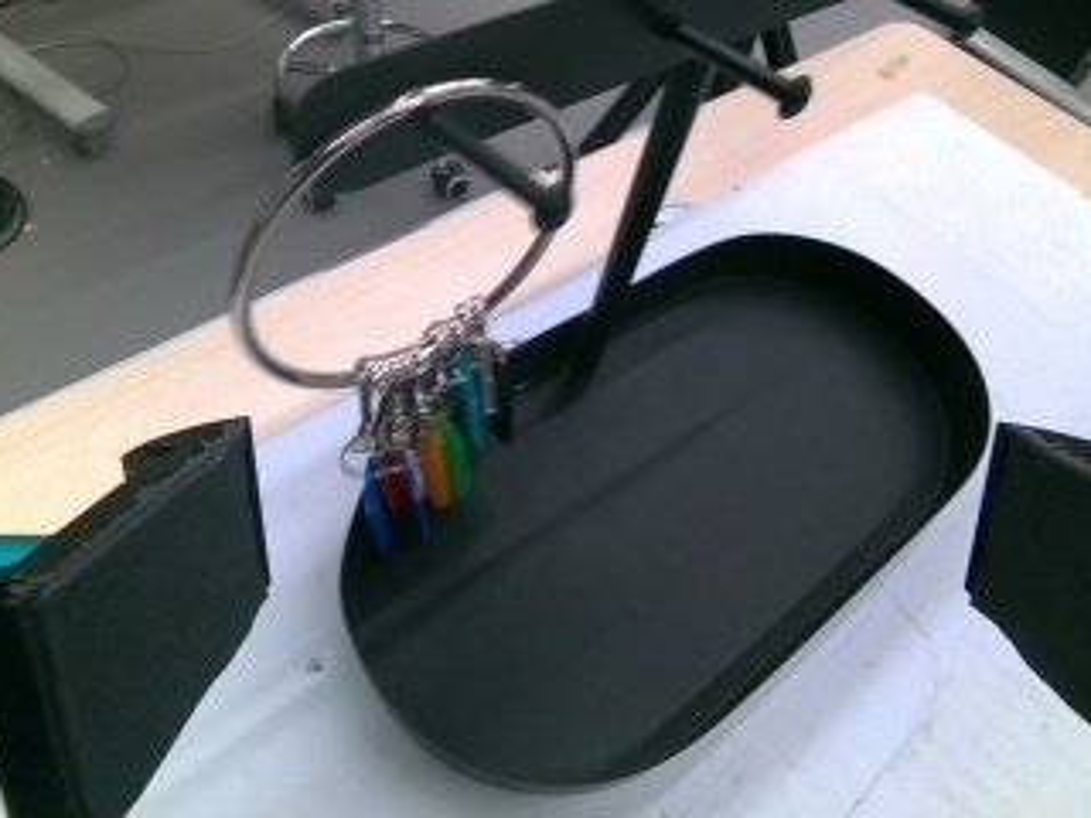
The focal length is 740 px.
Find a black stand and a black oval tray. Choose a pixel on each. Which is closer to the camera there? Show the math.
Black stand: at (639, 206), depth ≈ 24.6 cm
Black oval tray: at (843, 564), depth ≈ 29.9 cm
Compare the depths: 24.6 < 29.9
Closer to the camera: black stand
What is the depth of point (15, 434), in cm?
31.2
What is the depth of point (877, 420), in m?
0.341
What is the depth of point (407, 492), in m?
0.260
